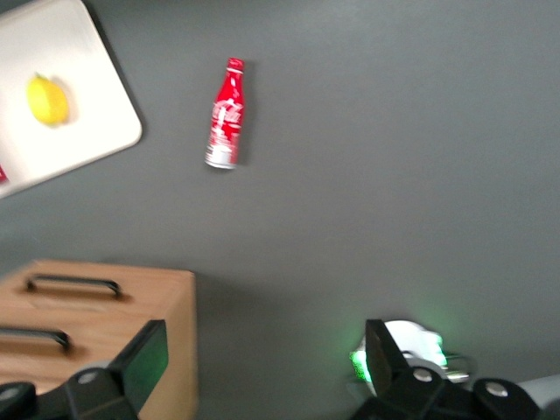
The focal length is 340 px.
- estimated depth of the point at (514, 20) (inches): 23
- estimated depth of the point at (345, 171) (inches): 26
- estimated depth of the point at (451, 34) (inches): 23
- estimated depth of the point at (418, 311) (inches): 29
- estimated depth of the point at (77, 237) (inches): 27
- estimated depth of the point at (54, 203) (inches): 26
